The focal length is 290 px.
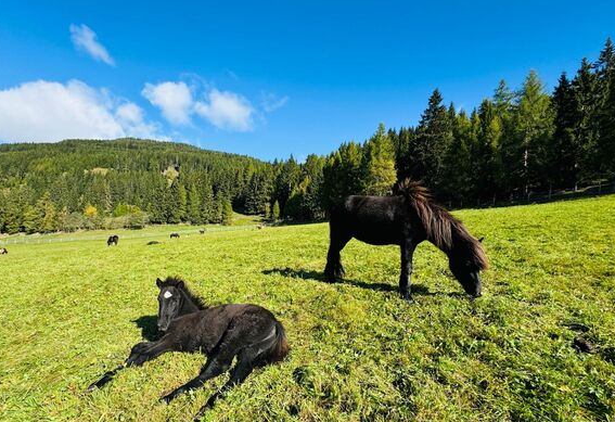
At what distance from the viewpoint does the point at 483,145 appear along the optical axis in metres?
46.6

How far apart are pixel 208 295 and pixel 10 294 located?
9.85m

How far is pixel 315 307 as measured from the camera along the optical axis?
7.17 metres

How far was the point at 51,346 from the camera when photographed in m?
6.27

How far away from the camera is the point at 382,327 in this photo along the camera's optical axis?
18.9 feet

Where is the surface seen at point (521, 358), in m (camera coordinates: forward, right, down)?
(4.36, 3.17, 2.22)

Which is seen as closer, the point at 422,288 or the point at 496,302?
the point at 496,302

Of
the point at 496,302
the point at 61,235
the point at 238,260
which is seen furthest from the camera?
the point at 61,235

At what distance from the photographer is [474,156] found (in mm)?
46892

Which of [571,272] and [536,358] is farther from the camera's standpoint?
[571,272]

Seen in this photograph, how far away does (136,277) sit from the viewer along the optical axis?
12.7m

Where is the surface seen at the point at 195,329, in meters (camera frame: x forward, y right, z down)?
(5.53, -2.26, 2.38)

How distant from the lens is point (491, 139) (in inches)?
1794

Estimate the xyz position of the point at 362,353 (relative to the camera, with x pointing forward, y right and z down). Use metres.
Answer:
(4.94, 0.95, 2.49)

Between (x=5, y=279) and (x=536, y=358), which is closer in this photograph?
(x=536, y=358)

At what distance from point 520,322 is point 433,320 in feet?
4.75

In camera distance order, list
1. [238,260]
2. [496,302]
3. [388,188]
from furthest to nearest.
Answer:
[388,188] > [238,260] > [496,302]

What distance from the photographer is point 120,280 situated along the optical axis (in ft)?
40.1

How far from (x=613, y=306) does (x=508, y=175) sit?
43553mm

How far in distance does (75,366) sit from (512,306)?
8893mm

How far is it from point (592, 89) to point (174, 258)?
5342 cm

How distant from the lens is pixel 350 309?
6.64 metres

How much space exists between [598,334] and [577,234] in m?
9.92
